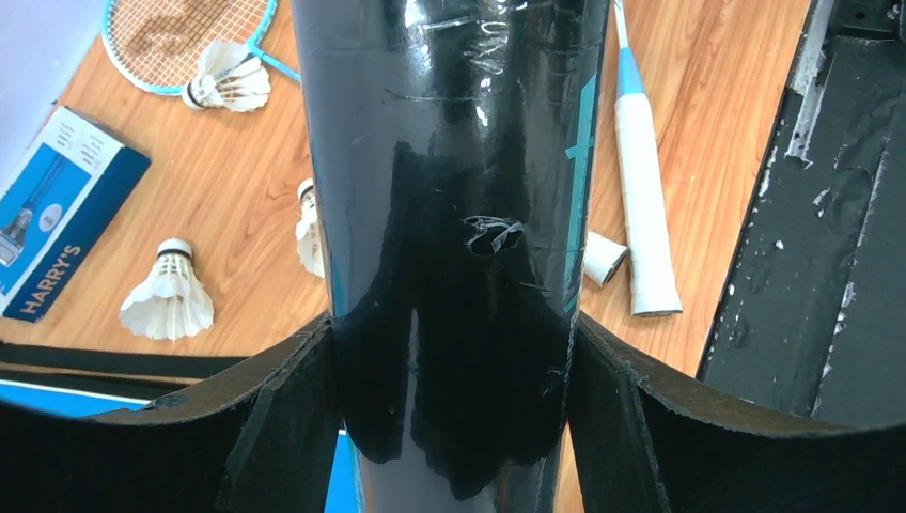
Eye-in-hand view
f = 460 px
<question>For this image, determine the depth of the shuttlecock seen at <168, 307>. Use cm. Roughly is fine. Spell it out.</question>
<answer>Thirty-seven centimetres</answer>
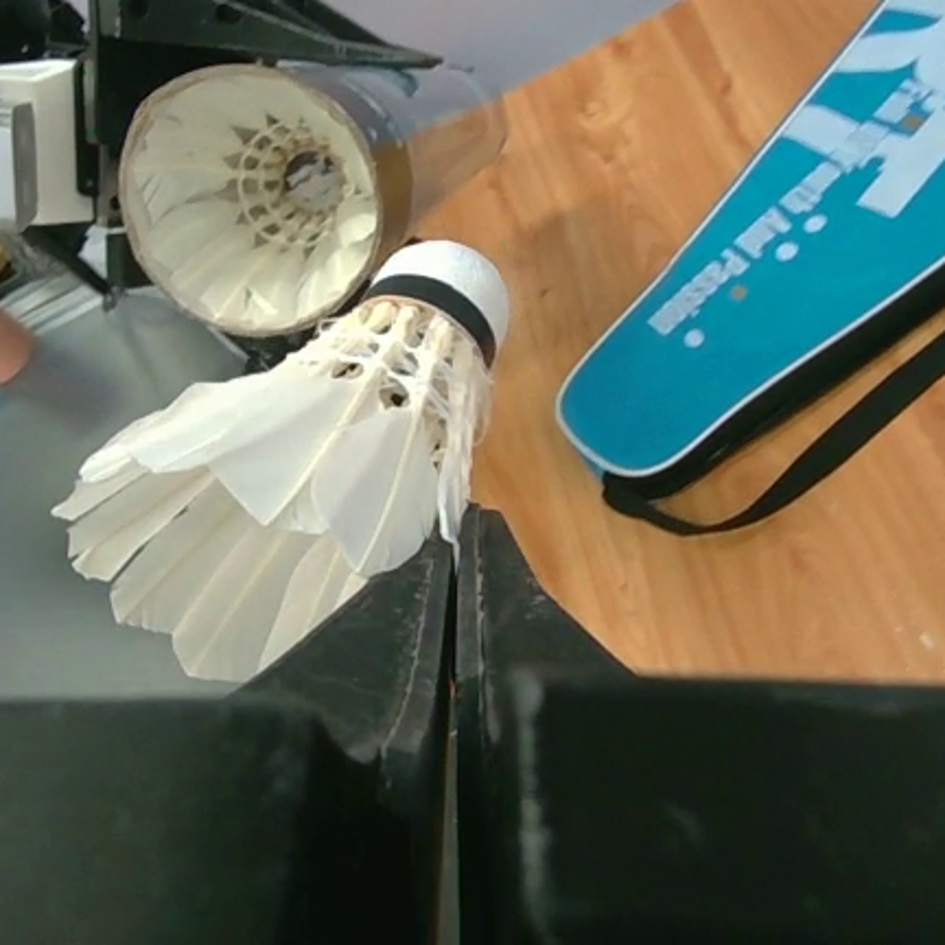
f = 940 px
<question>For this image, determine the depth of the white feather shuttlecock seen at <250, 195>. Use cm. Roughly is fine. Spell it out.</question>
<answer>Twenty-five centimetres</answer>
